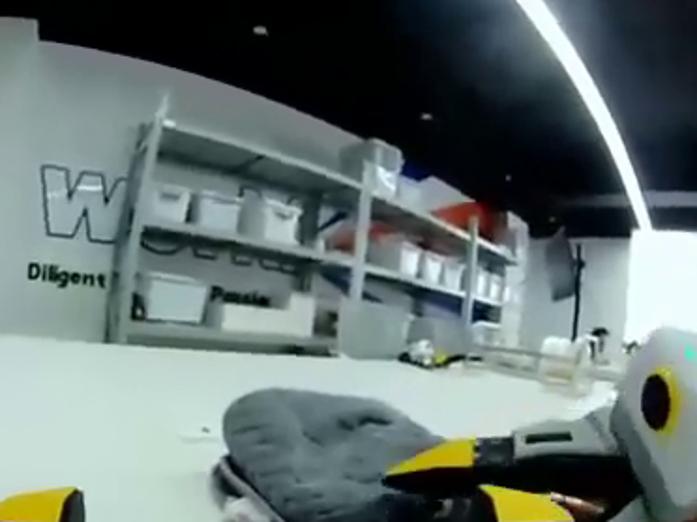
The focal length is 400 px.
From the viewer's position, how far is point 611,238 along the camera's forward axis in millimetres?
5513

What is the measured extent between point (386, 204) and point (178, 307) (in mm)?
1789

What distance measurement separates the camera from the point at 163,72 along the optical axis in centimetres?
251.5

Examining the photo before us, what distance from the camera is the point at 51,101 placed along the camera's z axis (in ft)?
6.33

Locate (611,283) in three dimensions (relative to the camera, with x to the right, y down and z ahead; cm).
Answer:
(422.0, 16.6, 531.1)

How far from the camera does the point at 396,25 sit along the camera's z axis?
2277 millimetres

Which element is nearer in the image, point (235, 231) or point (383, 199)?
point (235, 231)

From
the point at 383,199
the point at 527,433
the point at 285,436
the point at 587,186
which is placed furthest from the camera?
the point at 587,186

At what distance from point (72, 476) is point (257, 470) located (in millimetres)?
142

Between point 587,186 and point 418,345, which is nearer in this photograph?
point 418,345

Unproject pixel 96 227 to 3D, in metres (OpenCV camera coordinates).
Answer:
(-1.574, -0.266, 2.163)

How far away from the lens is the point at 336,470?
0.23m

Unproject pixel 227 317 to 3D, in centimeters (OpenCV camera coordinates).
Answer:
(-72.8, 33.4, 231.0)

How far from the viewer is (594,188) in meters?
4.29

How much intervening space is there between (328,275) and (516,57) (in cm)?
234.8

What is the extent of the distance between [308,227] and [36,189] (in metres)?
2.11

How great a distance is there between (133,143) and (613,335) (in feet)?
21.07

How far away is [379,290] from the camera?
12.499ft

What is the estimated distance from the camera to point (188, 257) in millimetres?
2587

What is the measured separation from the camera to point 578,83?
2.26 m

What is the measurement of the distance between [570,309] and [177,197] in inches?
203.37

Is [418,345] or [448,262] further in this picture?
[448,262]

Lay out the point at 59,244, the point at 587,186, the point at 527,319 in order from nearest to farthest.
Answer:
the point at 59,244 < the point at 587,186 < the point at 527,319
